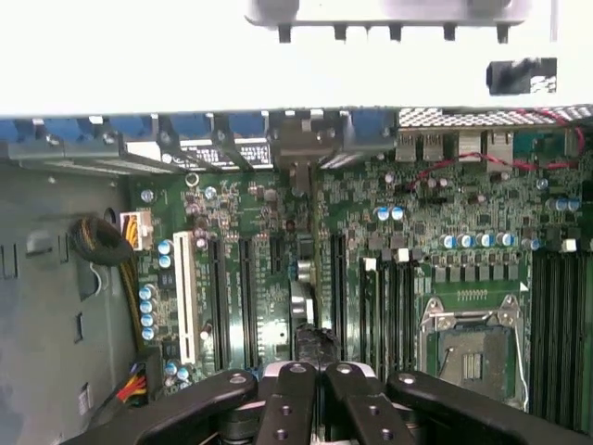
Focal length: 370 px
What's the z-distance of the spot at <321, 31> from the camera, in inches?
10.1

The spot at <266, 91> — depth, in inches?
3.7

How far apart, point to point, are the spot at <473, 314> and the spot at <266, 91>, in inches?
9.0

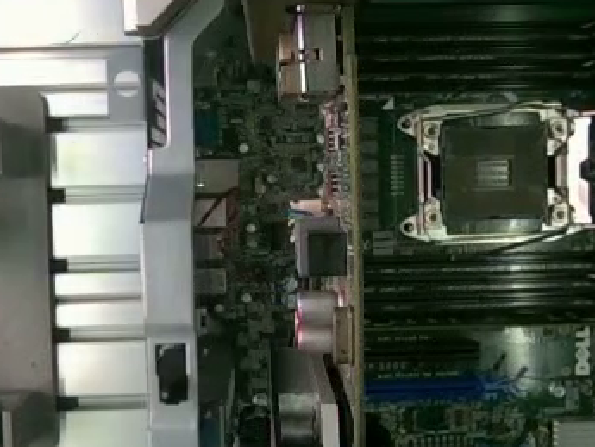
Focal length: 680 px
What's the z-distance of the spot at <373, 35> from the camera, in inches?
14.3

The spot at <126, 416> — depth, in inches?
15.1

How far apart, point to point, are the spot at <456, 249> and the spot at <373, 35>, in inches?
4.8

